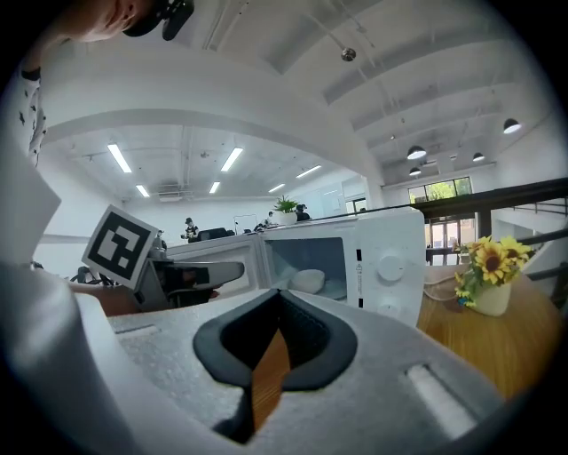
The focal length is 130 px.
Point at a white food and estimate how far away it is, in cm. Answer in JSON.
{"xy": [308, 280], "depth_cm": 37.6}
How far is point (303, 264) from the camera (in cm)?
58.8
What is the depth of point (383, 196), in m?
4.61
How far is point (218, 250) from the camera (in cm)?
36.5
